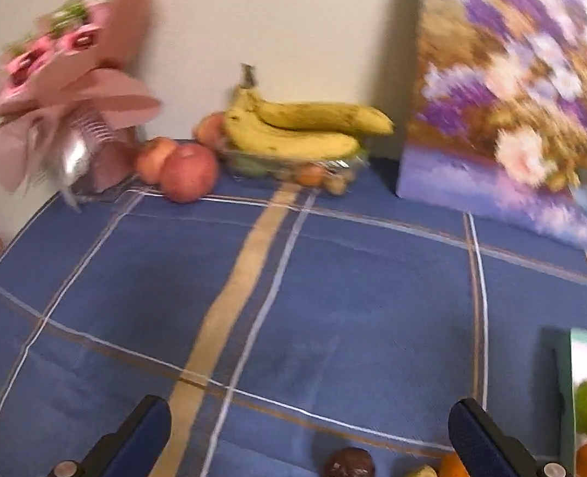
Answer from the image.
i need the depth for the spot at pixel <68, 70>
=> 254mm
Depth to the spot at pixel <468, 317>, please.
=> 272mm
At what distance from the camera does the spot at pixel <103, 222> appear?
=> 401mm
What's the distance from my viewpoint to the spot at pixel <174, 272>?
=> 325mm
